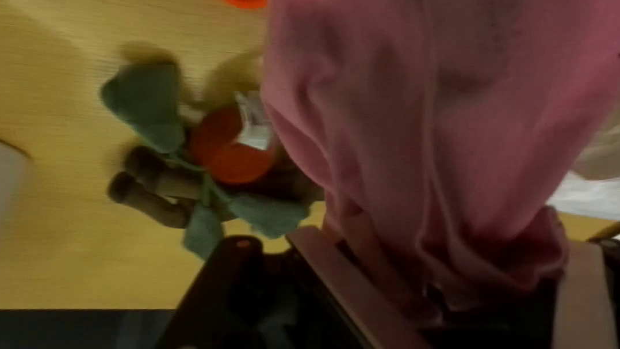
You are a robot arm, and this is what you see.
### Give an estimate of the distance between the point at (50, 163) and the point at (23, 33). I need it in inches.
6.0in

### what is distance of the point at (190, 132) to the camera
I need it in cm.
42.3cm

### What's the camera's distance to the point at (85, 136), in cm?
42.8cm

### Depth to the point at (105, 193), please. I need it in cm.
48.8cm

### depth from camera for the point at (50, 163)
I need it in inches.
17.8in

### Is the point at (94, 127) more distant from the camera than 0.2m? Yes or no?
yes

